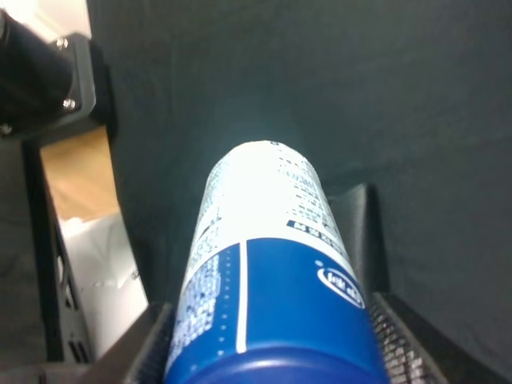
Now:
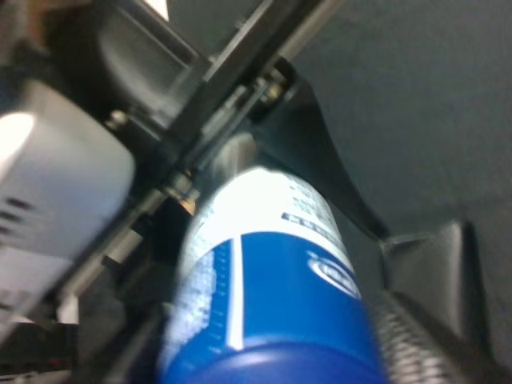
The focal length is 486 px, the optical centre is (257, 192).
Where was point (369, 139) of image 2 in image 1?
[286, 108]
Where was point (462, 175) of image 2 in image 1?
[368, 143]
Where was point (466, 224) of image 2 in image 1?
[369, 186]
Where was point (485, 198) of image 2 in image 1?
[387, 164]
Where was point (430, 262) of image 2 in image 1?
[338, 220]
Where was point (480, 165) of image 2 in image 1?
[384, 134]
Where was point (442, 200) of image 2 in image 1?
[351, 166]
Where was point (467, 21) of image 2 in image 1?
out of view
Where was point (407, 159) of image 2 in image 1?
[321, 128]
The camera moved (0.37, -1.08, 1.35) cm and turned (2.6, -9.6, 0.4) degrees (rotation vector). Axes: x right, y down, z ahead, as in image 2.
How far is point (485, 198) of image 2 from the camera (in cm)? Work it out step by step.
Match in image 1: (387, 164)
Lens distortion: small
Corrected for the turn = (387, 164) rotated by (-2.6, 9.6, -0.4) degrees = (479, 184)
Disparity in y = 184 - 198 = -14 px
Pixels from centre = 184 - 192 = -8 px
Depth = (focal length × move down - pixels from centre × move ahead) / disparity = (486 × (-1.08) - (-8) × 1.35) / (-14) = (-524.88 - (-10.8)) / (-14) = -514.08 / (-14) = 36.7 cm
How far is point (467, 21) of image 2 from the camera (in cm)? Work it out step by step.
Match in image 1: out of view, so can't triangulate
Depth ≈ 41.0 cm
